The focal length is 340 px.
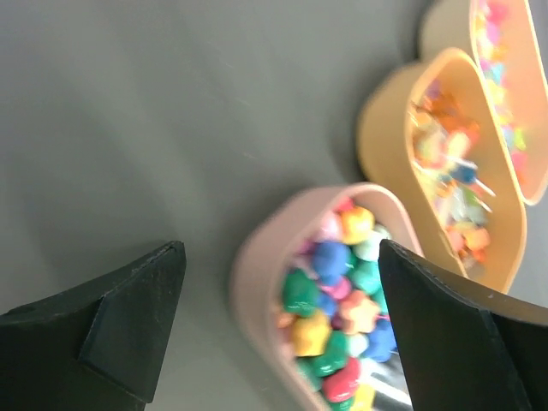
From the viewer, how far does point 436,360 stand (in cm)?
9.3

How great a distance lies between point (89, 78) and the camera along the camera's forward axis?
5.19 inches

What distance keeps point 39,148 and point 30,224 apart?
29 millimetres

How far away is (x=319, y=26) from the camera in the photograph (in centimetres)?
19.8

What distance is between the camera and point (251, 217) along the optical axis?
0.178 metres

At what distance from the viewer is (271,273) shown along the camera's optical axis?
0.495 ft

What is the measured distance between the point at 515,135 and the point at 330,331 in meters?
0.290

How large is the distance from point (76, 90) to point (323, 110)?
13.0 centimetres

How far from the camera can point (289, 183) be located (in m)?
0.191

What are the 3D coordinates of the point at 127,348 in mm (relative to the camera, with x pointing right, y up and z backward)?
(-44, -41, -95)

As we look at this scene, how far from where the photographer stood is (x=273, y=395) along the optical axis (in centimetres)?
19.2

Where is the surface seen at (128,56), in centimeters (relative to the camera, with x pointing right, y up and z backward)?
(-6.3, 6.3, -13.9)

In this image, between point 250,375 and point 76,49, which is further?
point 250,375

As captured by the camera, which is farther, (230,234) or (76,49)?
(230,234)

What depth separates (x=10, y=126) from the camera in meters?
0.119

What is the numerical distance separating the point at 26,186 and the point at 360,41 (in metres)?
0.203

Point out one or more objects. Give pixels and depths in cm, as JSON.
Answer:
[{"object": "pink tray", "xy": [258, 265], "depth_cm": 16.1}]

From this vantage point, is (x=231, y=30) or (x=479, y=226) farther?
(x=479, y=226)
